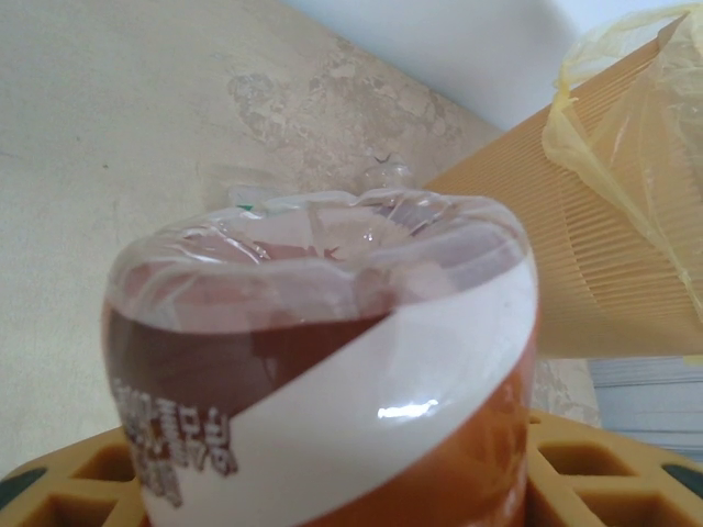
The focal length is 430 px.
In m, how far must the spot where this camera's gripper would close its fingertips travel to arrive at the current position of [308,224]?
0.050

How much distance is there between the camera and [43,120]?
0.296 metres

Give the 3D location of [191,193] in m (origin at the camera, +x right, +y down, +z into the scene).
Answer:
(-0.128, -0.055, 0.352)

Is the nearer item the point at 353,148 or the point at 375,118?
the point at 353,148

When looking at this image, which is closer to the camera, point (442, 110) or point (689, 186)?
point (689, 186)

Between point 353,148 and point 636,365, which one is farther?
point 636,365

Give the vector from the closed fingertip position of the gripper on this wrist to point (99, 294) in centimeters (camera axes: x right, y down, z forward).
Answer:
(-16.9, -1.1, 19.5)

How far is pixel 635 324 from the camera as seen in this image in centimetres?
32.1

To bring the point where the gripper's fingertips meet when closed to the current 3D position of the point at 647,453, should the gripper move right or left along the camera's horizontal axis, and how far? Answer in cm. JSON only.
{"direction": "right", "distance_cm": 4.5}

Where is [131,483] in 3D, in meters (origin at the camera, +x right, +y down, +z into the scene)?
(-0.031, 0.032, 0.061)

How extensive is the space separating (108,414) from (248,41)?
36.8cm

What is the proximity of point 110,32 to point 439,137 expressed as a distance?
428 millimetres

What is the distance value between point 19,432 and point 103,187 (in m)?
0.166

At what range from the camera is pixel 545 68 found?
630 mm

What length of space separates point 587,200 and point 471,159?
0.159 metres

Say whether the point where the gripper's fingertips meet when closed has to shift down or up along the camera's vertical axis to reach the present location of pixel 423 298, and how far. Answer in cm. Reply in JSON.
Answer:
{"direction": "up", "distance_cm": 2.9}

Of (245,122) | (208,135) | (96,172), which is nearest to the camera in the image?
(96,172)

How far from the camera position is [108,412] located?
0.274m

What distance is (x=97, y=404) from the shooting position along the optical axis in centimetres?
27.1

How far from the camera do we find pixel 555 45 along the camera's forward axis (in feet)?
1.945

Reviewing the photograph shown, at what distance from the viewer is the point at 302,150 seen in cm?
44.3

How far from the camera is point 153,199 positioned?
0.330 meters

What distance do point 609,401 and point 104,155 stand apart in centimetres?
84.5

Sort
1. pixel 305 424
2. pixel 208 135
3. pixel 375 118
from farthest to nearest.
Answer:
1. pixel 375 118
2. pixel 208 135
3. pixel 305 424

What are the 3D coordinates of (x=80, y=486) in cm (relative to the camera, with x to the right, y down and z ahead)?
(-3.8, 3.2, 6.0)

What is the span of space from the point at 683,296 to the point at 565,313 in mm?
82

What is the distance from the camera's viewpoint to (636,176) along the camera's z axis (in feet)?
0.896
